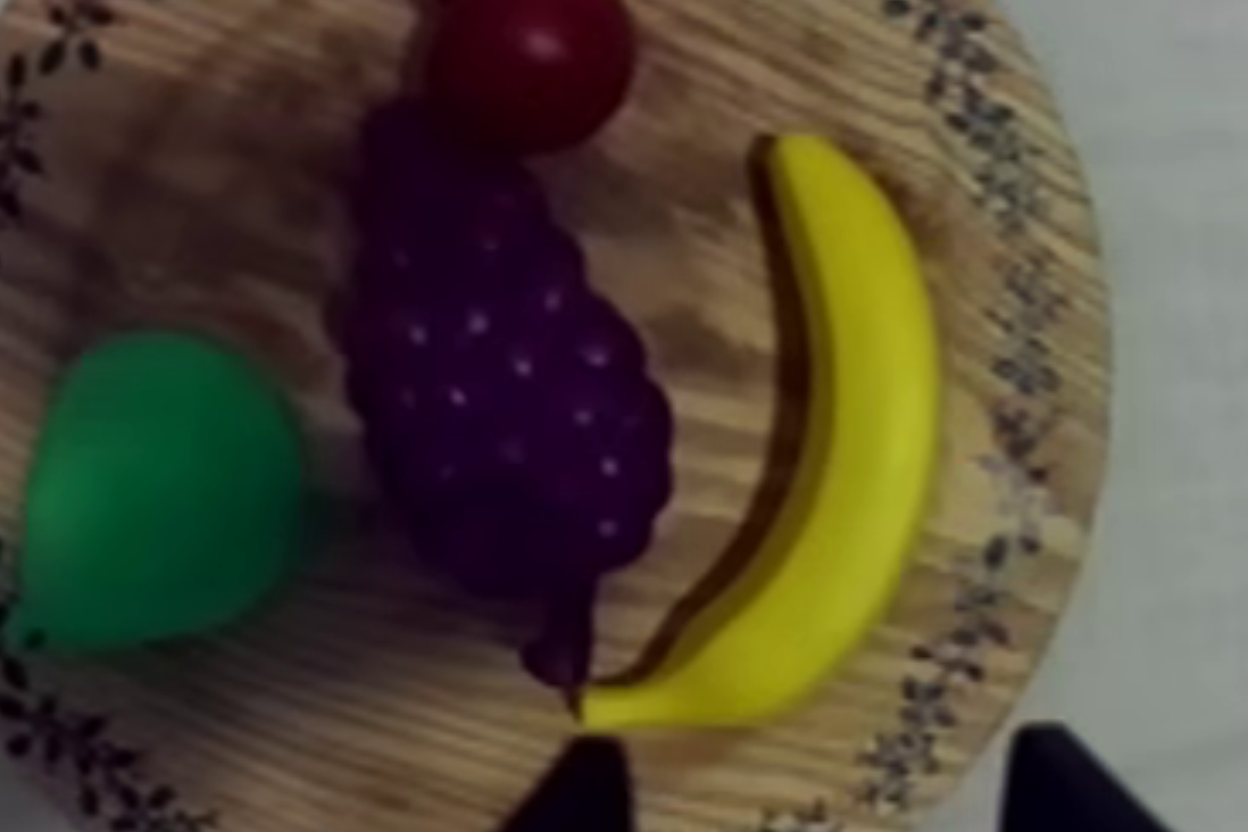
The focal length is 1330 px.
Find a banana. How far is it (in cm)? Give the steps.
Pixel: (823, 462)
Edges: (714, 724), (891, 204)
Apparent span = sqrt((891 - 714)^2 + (724 - 204)^2) = 549 px
Physical span: about 13.5 cm
Distance = focal length * physical span / apparent span = 1330 * 13.5 / 549 = 32.7 cm
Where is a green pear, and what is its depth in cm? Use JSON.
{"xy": [161, 489], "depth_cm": 25.4}
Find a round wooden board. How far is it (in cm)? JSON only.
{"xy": [329, 663], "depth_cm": 32.3}
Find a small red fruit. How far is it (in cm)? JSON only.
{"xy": [537, 42], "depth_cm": 27.6}
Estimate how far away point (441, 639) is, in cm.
33.0
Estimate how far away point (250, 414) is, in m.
0.266
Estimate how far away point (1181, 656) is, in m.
0.385
